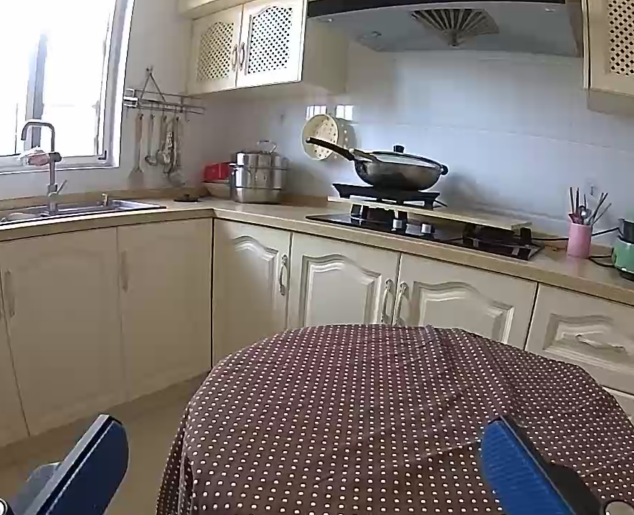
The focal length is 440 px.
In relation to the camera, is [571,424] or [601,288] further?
[601,288]

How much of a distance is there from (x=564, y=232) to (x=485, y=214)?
12.28 inches

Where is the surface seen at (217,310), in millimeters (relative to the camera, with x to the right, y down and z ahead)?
(-410, 218, 1794)

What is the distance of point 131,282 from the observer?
1.464 meters

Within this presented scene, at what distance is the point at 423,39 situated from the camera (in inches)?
62.05

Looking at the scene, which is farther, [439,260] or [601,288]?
[439,260]

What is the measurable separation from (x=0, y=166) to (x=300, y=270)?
133.6cm

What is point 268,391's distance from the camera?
1.689 feet

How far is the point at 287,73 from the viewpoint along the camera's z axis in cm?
176.2

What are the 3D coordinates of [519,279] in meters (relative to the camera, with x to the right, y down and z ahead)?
(0.526, 0.049, 1.067)

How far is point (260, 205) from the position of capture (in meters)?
1.896

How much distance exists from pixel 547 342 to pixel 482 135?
0.907 meters

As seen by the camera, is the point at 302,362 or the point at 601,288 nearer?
the point at 302,362

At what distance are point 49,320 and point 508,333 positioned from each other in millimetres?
1371

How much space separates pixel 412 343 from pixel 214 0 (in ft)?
6.149

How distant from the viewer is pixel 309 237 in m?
1.462

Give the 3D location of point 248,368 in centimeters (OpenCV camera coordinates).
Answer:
(-9.0, 14.6, 56.8)

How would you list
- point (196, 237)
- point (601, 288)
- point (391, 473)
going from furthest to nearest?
point (196, 237) → point (601, 288) → point (391, 473)

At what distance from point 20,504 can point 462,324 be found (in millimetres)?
1212

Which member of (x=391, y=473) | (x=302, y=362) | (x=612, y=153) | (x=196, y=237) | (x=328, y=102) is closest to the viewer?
(x=391, y=473)

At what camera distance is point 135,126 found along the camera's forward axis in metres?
1.951

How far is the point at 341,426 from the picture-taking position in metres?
0.450

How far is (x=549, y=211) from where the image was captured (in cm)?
148.4
